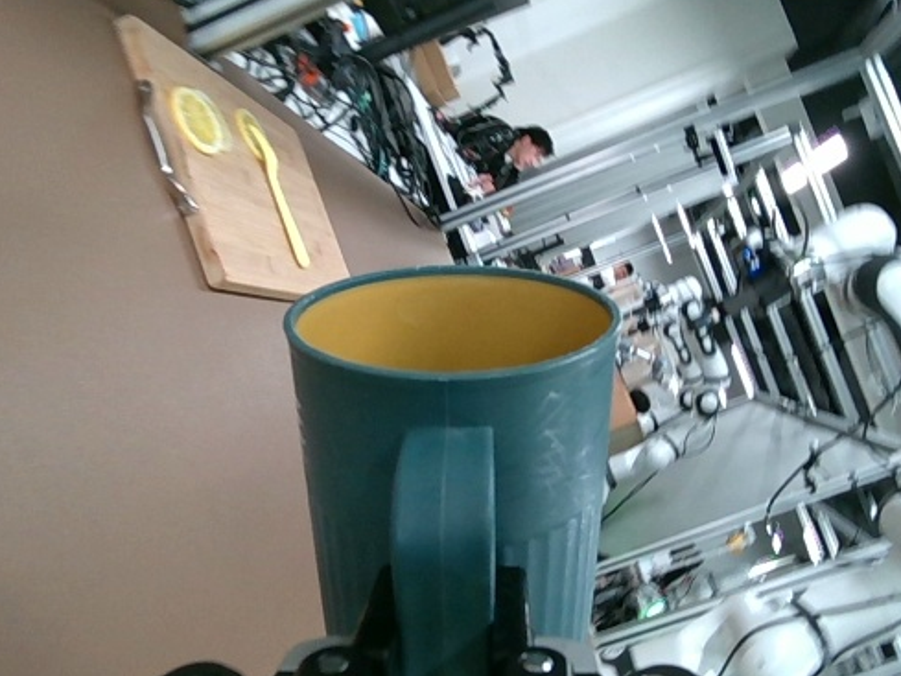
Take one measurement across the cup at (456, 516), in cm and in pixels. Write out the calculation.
True size ≈ 6.6 cm
Edges: (313, 536), (600, 498)
Size in the image = √((600 − 313)² + (536 − 498)²) = 290 px
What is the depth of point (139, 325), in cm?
46.3
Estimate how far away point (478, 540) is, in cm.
12.0
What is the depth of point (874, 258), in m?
1.07
